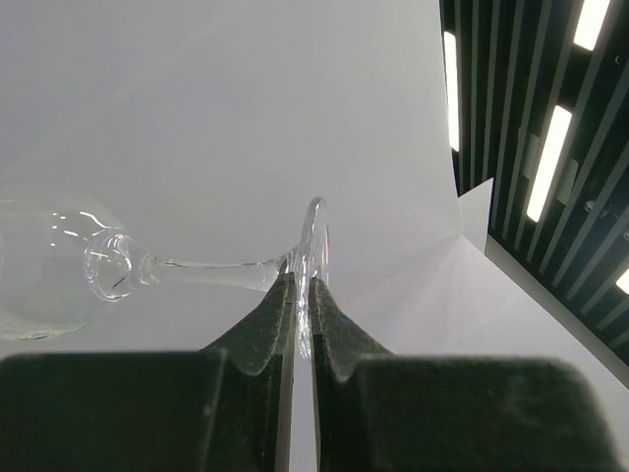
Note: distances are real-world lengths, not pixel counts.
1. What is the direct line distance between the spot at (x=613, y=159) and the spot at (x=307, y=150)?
About 7.6 ft
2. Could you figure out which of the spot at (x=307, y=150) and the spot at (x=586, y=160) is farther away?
The spot at (x=586, y=160)
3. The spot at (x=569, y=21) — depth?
About 6.8 ft
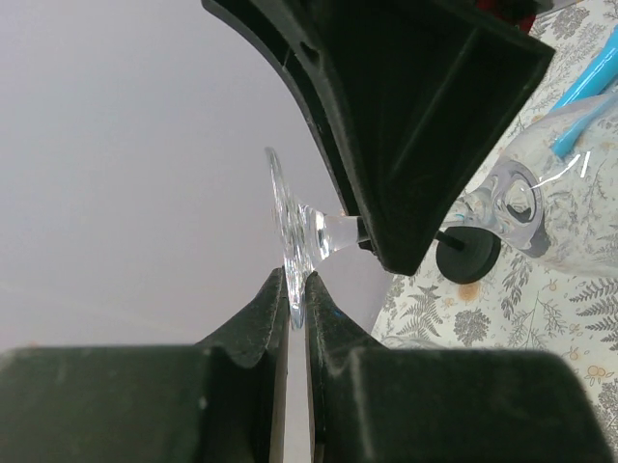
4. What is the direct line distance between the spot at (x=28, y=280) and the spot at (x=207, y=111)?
About 1.2 ft
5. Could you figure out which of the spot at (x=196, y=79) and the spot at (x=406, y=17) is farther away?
The spot at (x=196, y=79)
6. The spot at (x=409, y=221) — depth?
About 0.4 ft
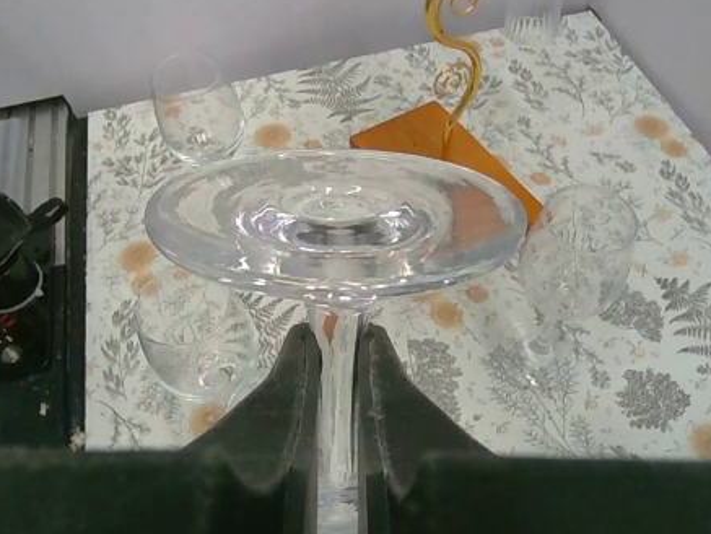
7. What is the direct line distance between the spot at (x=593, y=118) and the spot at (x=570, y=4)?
About 0.8 ft
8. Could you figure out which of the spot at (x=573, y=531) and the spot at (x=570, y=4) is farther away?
The spot at (x=570, y=4)
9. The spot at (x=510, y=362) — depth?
About 1.9 ft
